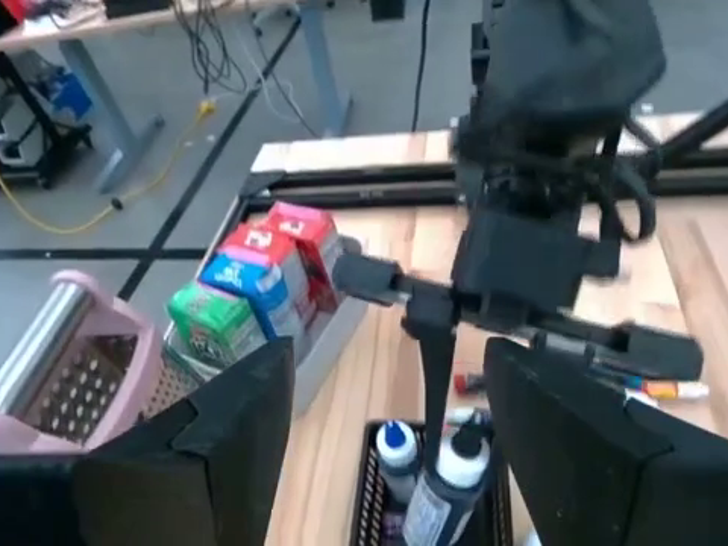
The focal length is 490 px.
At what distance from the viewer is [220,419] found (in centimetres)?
6.7

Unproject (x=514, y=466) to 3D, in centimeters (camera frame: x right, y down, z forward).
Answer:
(2.8, 3.6, 9.2)

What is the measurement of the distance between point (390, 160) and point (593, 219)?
0.297 meters

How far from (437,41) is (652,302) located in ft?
9.734

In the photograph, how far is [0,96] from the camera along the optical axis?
8.063ft

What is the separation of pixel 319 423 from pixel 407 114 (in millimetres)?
2301

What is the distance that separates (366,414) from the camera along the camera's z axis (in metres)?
0.476

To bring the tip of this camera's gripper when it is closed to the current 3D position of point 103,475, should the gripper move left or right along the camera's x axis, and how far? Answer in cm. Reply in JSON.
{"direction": "left", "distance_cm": 2.8}

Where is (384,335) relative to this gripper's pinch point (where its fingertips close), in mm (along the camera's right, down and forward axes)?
(15, 49, 429)

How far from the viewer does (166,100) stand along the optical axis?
10.740ft

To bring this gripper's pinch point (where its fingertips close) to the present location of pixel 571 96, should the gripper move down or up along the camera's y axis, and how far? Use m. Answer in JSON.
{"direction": "up", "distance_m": 0.087}

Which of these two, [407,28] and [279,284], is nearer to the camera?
[279,284]

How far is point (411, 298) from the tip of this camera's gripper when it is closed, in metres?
0.146

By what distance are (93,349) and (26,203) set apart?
9.453ft

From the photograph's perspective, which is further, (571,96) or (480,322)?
(480,322)

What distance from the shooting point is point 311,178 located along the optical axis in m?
0.740

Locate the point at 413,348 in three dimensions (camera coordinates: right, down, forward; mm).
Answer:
(52, 80, 521)

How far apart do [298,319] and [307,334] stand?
1.47 inches

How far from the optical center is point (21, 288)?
214.4 centimetres

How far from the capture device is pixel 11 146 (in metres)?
2.559

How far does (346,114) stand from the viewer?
2.652 metres

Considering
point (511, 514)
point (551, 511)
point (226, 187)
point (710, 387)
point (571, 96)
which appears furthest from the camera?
point (226, 187)

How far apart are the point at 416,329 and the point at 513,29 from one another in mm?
140

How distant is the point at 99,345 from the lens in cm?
35.3

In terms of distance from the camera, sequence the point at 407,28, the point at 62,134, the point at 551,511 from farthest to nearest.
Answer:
the point at 407,28
the point at 62,134
the point at 551,511

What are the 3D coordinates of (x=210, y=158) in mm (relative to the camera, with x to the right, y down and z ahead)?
(-840, -623, 2650)

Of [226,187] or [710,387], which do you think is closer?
[710,387]
